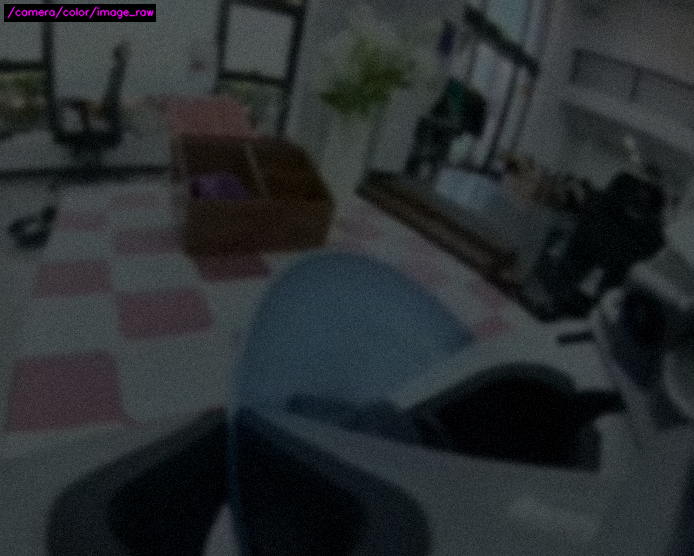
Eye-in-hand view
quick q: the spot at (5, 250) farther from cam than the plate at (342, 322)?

yes

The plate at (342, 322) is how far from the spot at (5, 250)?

2.03 m

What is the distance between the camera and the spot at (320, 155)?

3.21 m

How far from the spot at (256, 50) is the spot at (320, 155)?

1.34 m

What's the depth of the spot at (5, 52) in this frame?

1.20 m

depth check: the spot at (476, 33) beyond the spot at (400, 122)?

yes

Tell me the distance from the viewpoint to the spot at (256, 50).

2.75 m

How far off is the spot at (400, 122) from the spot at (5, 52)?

4.20 m

